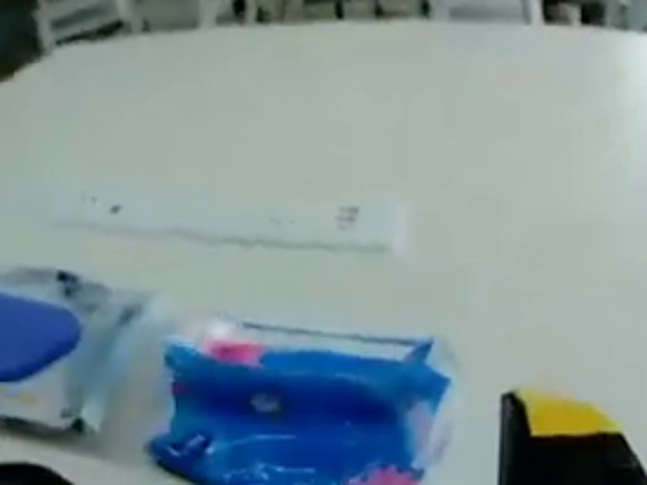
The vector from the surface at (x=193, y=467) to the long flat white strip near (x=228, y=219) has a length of 20.9 cm.
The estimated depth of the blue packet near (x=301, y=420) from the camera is 21.6 cm.
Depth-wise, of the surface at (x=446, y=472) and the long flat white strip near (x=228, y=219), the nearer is the surface at (x=446, y=472).
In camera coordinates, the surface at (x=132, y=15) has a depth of 235.5 cm.
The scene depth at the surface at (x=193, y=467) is 20.6 cm.
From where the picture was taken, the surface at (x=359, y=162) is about 42.7 cm away.
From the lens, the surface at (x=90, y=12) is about 230.7 cm away.
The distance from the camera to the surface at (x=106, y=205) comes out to 40.0 cm.
